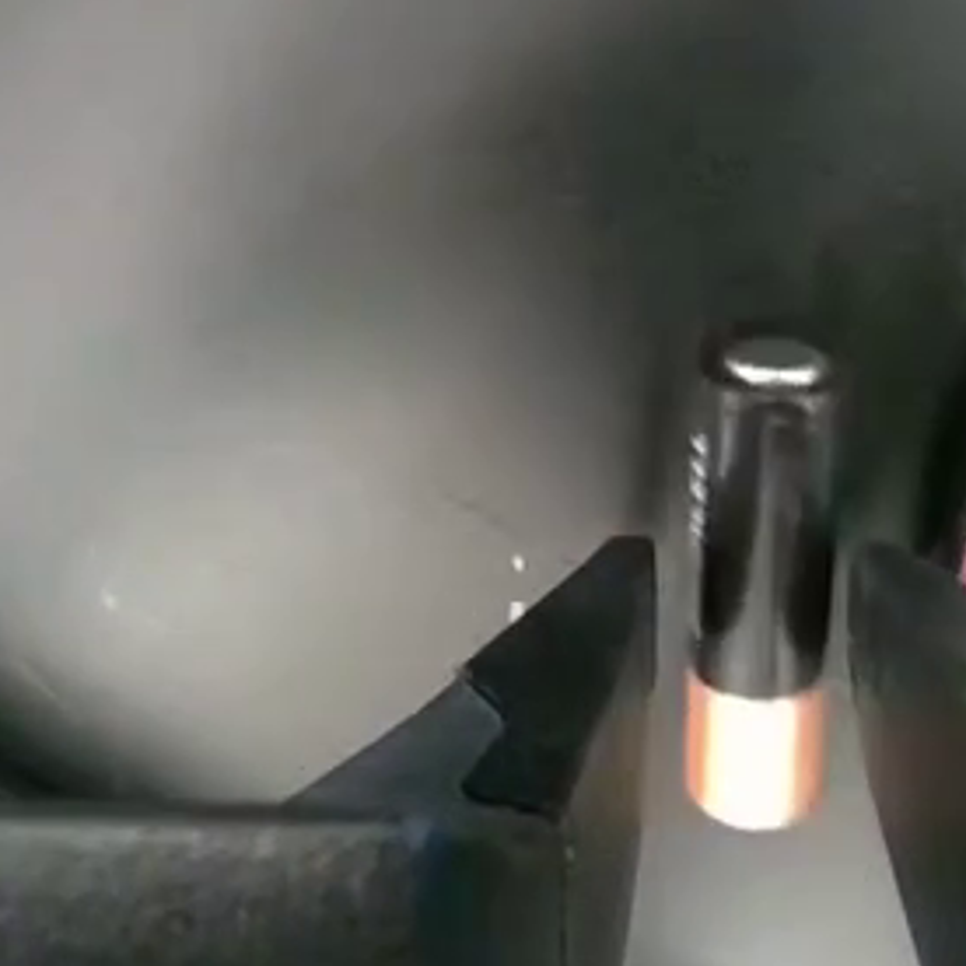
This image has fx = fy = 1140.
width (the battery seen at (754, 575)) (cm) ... 1.3
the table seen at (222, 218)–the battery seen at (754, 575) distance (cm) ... 5.9
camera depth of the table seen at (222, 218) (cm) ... 10.4
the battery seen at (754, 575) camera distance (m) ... 0.103
